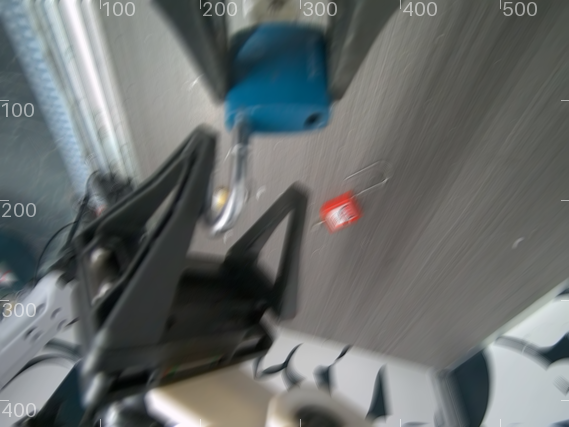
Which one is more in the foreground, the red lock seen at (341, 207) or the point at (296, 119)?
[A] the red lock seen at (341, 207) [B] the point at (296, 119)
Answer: [B] the point at (296, 119)
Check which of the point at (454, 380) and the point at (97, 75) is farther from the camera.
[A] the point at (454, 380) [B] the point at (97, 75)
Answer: [A] the point at (454, 380)
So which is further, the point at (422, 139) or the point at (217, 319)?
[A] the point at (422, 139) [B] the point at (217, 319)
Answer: [A] the point at (422, 139)
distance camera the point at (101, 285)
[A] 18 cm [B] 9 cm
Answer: [B] 9 cm
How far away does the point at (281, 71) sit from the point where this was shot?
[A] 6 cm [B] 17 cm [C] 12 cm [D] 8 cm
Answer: [D] 8 cm
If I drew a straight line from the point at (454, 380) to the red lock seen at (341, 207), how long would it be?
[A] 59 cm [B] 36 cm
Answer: [A] 59 cm
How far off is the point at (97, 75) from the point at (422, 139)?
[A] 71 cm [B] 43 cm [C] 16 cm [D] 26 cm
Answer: [B] 43 cm
